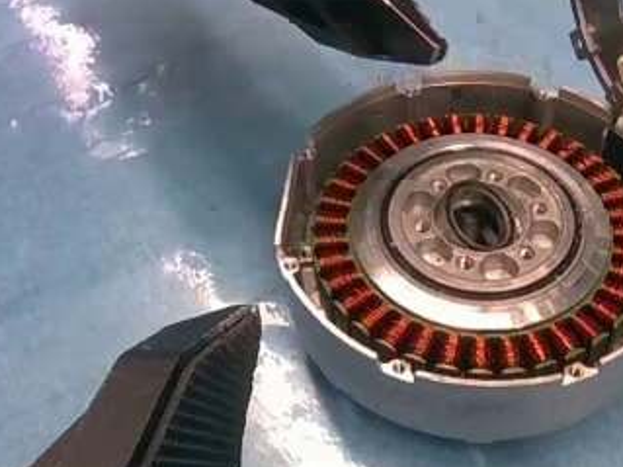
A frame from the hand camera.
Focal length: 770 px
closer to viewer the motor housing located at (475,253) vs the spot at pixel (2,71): The motor housing located at (475,253).
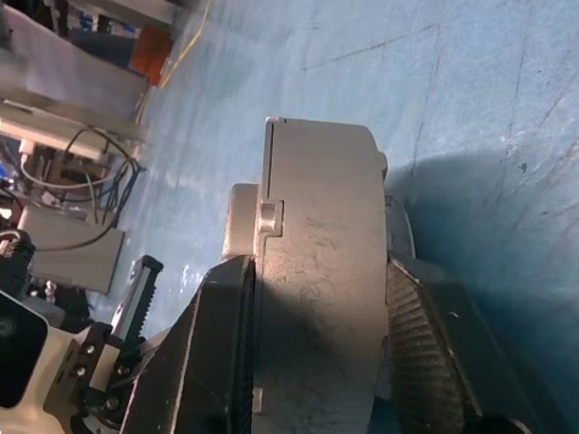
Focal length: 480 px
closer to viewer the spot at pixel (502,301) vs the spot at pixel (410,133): The spot at pixel (502,301).
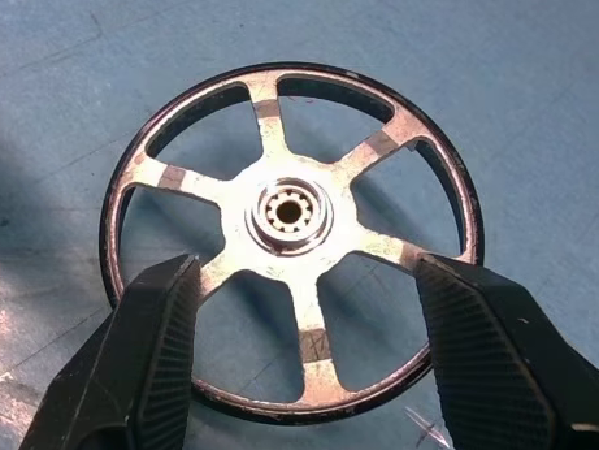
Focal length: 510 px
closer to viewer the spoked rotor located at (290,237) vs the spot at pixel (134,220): The spoked rotor located at (290,237).
